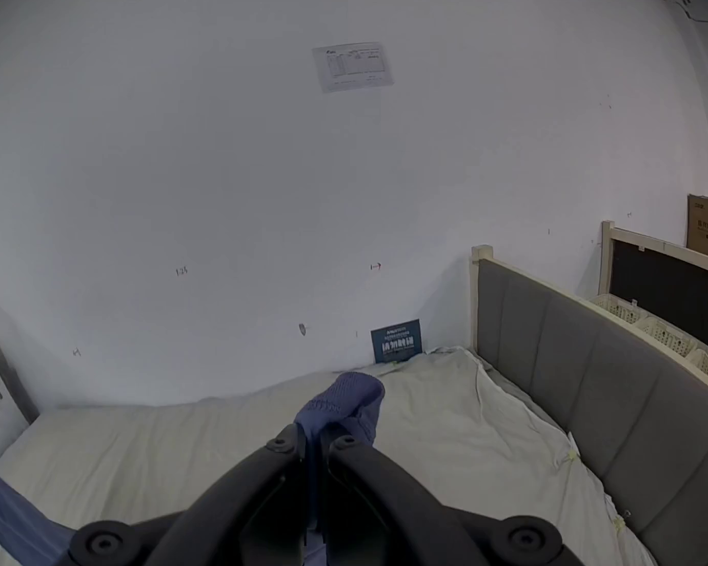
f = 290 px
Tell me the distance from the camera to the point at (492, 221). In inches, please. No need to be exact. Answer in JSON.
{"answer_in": 37}
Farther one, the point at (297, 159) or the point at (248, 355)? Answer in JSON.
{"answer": "point at (248, 355)"}
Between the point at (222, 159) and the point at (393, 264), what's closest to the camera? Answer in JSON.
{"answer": "point at (222, 159)"}
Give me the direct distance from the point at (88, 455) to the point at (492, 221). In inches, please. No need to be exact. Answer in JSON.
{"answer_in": 64}
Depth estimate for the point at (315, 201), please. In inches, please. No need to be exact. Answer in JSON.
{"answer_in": 33}
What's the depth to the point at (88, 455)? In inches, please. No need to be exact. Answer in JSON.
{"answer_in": 22}
